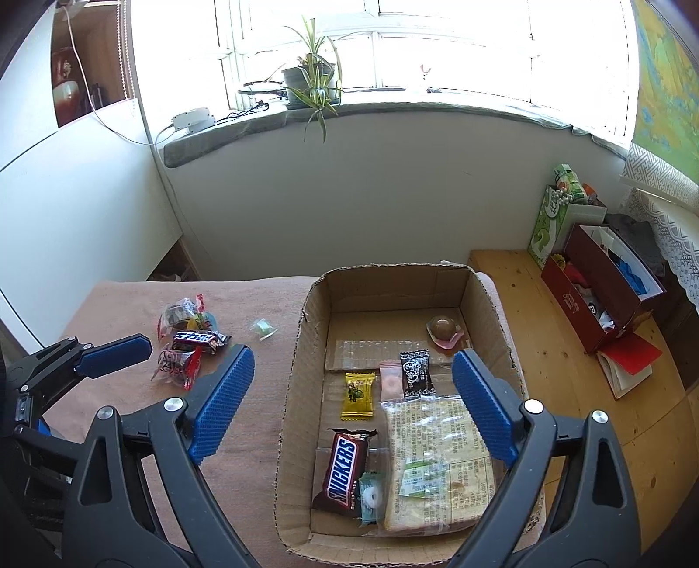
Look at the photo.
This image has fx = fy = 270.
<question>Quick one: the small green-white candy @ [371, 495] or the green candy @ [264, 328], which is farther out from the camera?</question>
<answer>The green candy.</answer>
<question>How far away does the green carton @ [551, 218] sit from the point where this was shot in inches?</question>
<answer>24 in.</answer>
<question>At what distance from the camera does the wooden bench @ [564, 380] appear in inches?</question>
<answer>17 in.</answer>
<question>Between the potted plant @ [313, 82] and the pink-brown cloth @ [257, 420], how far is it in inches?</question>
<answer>22 in.</answer>
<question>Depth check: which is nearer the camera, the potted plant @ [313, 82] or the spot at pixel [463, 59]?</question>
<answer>The potted plant @ [313, 82].</answer>
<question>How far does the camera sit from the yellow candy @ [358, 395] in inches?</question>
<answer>9 in.</answer>
